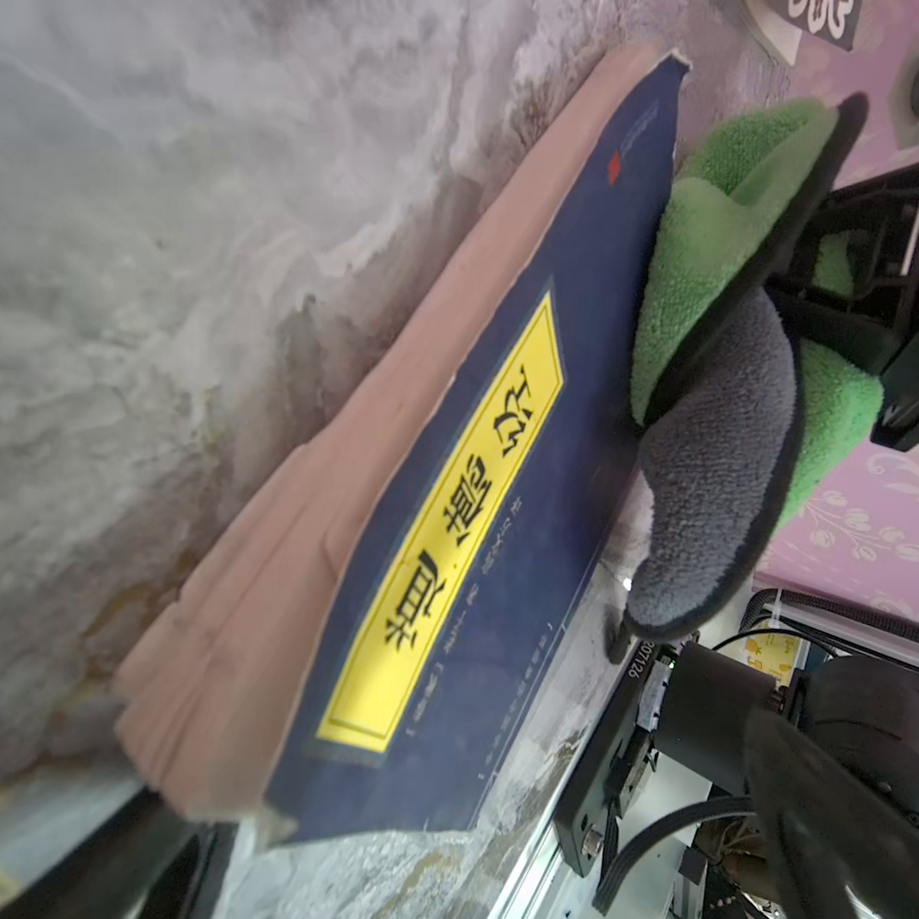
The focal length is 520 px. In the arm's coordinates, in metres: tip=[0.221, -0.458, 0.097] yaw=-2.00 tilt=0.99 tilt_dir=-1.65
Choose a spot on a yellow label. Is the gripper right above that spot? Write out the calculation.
Yellow label: pixel (415, 598)
Spot straight below the gripper: (403, 693)
Gap right in the image ≈ 0.001 m
Gap up in the image ≈ 0.021 m
Image right, in the arm's axes = (cos(yaw), sin(yaw)) = (cos(-2.00), sin(-2.00)) = (-0.416, -0.909)
Image up, in the arm's axes = (-sin(yaw), cos(yaw)) = (0.909, -0.416)
Move = gap right × image right + gap up × image up = 0.001 × (-0.416, -0.909) + 0.021 × (0.909, -0.416) = (0.019, -0.010) m
Target = tip + move = (0.221, -0.458) + (0.019, -0.010) = (0.240, -0.468) m
Distance to move = √(0.019² + (-0.010)²) = 0.021 m
Lined up (within 0.02 m)? 0.021 ≥ 0.02, so no
